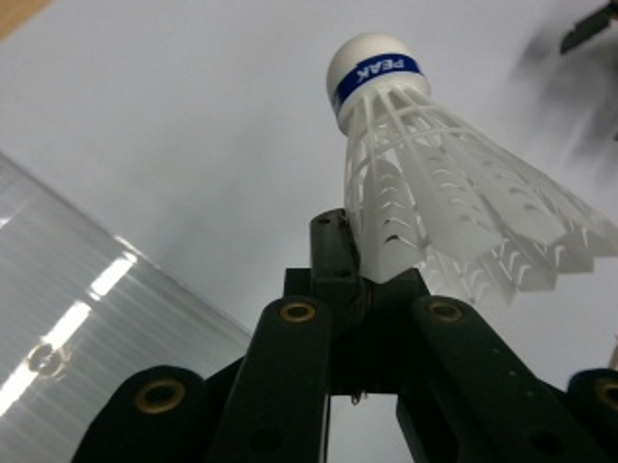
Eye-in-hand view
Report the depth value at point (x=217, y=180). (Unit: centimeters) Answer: 29.9 centimeters
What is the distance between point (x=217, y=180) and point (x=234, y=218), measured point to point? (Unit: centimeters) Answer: 3.2 centimeters
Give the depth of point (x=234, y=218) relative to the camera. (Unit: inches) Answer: 11.5 inches
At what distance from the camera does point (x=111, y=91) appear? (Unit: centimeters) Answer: 30.6 centimeters
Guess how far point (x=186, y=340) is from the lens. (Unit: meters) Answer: 0.265 meters
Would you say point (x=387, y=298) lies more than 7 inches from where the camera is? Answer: nope
